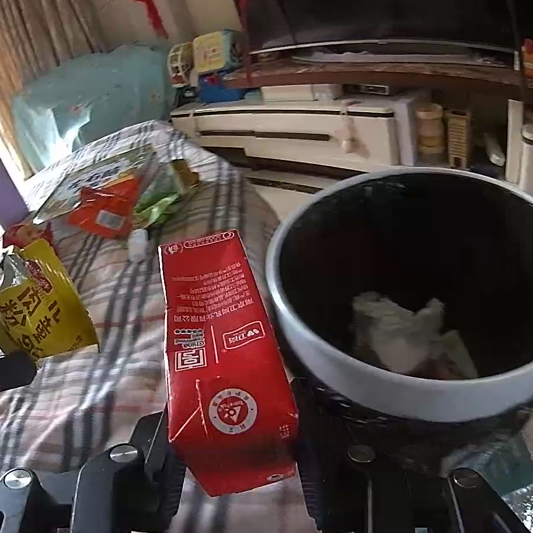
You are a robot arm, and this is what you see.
The real width of the red milk carton @ x=225, y=354 is roughly 0.029 meters.
In this image, the depth of the TV stand @ x=319, y=126 is roughly 1.137 meters.
